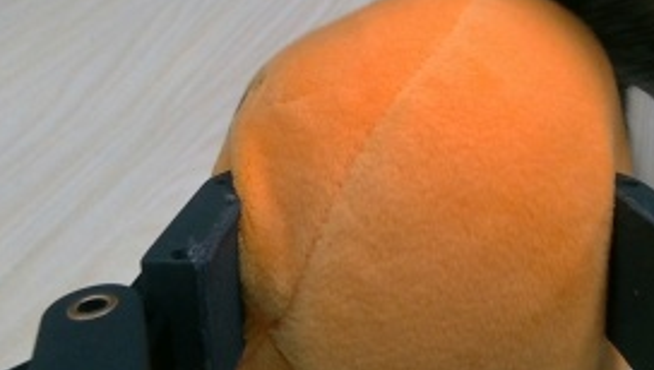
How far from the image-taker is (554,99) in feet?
0.258

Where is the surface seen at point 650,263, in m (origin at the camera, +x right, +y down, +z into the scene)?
(0.048, 0.012, 0.073)

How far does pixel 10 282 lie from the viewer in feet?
0.719

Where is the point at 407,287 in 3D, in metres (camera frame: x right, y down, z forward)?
(0.012, 0.015, 0.075)

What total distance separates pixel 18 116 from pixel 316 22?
0.605 feet

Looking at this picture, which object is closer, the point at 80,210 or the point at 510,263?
the point at 510,263

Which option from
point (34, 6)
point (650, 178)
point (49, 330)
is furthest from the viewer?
point (34, 6)

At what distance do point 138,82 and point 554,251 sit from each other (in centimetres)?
28.5

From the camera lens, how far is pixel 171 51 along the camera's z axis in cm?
33.3

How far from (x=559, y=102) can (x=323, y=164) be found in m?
0.038

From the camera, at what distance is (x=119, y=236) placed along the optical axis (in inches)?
9.11

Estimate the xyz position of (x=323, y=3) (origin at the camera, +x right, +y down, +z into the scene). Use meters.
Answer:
(-0.002, -0.129, 0.367)

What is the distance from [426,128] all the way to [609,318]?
0.045m

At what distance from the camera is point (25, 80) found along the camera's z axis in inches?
12.62

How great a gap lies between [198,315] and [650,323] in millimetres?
65

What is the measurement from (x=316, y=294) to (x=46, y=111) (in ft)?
0.896

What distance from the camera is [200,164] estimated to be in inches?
10.23

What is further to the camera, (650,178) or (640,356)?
(650,178)

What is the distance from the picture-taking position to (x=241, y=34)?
34.3cm

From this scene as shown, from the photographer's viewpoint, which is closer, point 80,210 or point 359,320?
point 359,320

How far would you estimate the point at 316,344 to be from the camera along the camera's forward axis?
3.09 inches

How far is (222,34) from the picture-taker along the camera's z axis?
0.344m

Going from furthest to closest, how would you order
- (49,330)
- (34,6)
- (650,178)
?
(34,6) → (650,178) → (49,330)
